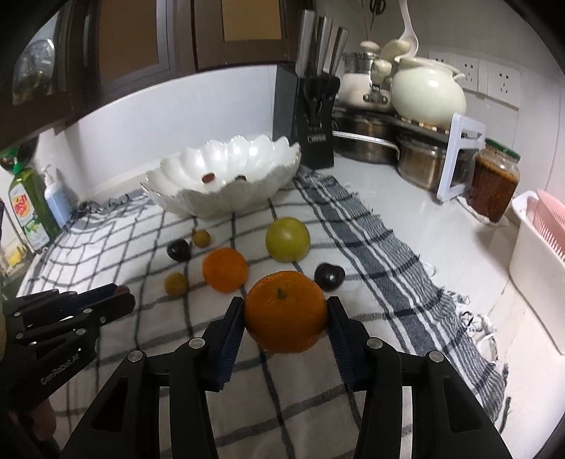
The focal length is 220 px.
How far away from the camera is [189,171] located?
0.42 metres

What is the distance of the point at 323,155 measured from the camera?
42.7 centimetres

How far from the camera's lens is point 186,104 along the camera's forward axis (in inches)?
15.80

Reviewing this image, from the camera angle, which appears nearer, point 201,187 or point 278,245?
point 278,245

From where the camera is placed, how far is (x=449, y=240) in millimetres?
249

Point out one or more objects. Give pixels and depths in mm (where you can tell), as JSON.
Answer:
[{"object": "sauce jar", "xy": [493, 183]}, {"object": "cream pot", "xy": [427, 93], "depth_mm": 239}, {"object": "black knife block", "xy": [311, 117], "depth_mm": 366}]

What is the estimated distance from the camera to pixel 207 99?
41.5cm

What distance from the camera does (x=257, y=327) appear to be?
3.99 inches

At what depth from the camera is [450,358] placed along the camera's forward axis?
12.8 cm

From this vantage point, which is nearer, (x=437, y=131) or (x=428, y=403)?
(x=428, y=403)

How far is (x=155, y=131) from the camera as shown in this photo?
15.92 inches

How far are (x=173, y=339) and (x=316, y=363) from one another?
12.8 centimetres

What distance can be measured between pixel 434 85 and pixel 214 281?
0.43 meters

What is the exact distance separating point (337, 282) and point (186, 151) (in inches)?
16.51

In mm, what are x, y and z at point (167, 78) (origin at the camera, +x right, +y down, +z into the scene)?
(-337, -467, 419)

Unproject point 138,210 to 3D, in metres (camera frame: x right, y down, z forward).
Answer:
(-0.299, -0.066, 0.366)

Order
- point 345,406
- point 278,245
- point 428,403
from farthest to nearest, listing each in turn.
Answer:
point 278,245
point 345,406
point 428,403

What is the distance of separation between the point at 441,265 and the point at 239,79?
559 mm
